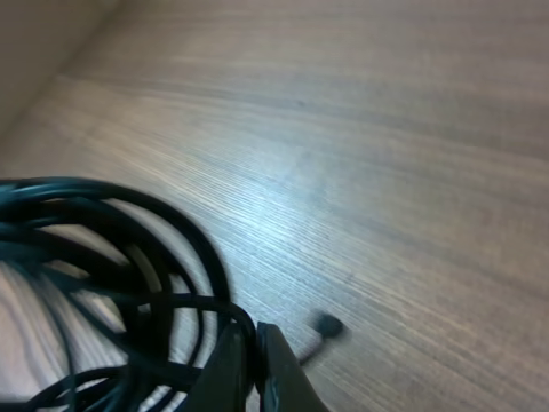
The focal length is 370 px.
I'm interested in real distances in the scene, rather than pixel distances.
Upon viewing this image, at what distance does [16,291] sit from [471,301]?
1.632 feet

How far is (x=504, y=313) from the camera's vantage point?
24.6 centimetres

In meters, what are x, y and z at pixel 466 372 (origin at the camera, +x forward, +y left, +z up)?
(0.239, -0.121, -0.105)

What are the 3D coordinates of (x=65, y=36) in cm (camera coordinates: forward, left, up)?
(69.5, 40.6, 33.0)

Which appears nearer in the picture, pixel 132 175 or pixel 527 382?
pixel 527 382

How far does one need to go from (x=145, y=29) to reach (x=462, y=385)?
0.691 meters

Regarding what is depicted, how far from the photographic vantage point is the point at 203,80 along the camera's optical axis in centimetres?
50.2

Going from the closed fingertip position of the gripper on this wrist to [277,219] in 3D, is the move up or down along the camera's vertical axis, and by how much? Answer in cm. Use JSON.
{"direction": "up", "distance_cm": 2.2}

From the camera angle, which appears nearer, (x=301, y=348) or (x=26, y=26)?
(x=301, y=348)

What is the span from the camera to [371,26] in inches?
16.66

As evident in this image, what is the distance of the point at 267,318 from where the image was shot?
1.003 ft

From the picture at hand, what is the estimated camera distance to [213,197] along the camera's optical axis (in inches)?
15.44

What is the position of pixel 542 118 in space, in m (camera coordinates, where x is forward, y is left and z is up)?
(0.298, -0.209, 0.068)

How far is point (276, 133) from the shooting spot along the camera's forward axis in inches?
15.80

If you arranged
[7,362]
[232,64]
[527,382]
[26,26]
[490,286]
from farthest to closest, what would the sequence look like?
[26,26] > [232,64] > [7,362] > [490,286] > [527,382]

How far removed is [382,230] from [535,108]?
15.6 centimetres

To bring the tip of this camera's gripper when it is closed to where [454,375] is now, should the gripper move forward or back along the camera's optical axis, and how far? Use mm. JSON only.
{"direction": "forward", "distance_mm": 145}

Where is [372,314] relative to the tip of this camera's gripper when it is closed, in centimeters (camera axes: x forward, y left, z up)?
(18.2, -7.7, -4.5)

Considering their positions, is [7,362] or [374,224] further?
[7,362]

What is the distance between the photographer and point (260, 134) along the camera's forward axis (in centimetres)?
41.1

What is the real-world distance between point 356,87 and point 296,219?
0.515 ft

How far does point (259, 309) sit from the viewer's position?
0.313 metres

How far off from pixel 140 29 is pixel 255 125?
400 mm

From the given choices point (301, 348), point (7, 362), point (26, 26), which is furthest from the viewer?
point (26, 26)

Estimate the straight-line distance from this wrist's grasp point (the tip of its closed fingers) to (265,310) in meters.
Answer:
0.221

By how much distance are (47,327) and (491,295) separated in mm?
429

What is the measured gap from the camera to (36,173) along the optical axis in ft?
1.850
